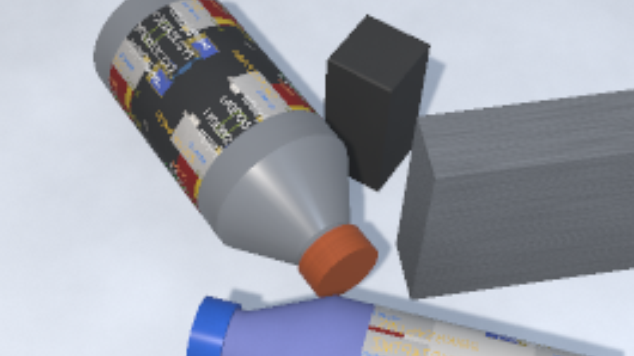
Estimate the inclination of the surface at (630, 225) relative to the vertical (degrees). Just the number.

0

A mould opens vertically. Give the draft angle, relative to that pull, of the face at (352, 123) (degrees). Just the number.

0

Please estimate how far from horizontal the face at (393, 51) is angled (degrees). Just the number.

0

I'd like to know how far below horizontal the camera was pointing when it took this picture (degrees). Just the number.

54

